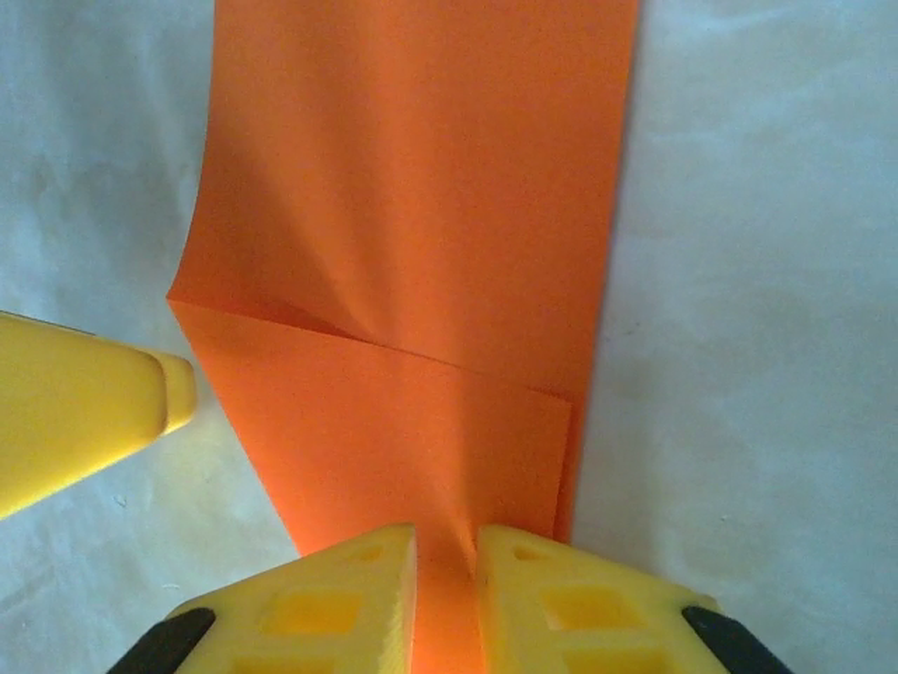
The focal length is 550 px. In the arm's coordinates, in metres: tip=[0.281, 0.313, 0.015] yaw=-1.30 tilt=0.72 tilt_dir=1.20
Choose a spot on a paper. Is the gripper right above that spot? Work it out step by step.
Paper: pixel (421, 211)
Going straight down, the gripper lands at: (464, 544)
Offset right in the picture ~ -0.008 m
Offset up in the picture ~ 0.058 m
Picture right, in the arm's axes = (cos(yaw), sin(yaw)) = (cos(-1.30), sin(-1.30)) = (0.267, -0.964)
Picture up, in the arm's axes = (-sin(yaw), cos(yaw)) = (0.964, 0.267)
Move = offset right * picture right + offset up * picture up = -0.008 * (0.267, -0.964) + 0.058 * (0.964, 0.267) = (0.054, 0.023) m
Goal = tip + move = (0.281, 0.313) + (0.054, 0.023) = (0.335, 0.336) m
Distance to move = sqrt(0.054**2 + 0.023**2) = 0.059 m
Lined up (within 0.02 m)? 0.059 >= 0.02, so no
